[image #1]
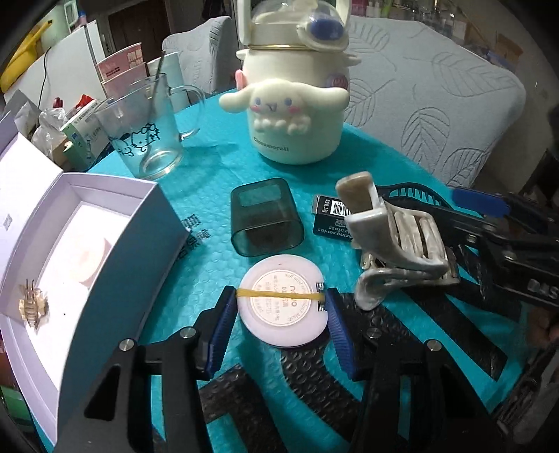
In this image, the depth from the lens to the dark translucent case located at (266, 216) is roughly 131 millimetres.
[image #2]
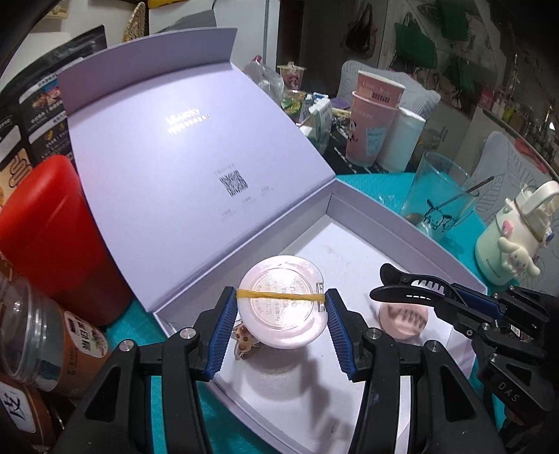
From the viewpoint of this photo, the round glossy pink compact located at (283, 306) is 112 millimetres away.
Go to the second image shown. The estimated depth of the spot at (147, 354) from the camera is 66 millimetres.
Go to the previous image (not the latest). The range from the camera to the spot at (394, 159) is 210 millimetres.
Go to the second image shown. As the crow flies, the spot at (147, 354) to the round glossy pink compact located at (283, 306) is 73 millimetres.
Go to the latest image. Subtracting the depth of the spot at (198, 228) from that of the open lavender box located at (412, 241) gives 48 millimetres.
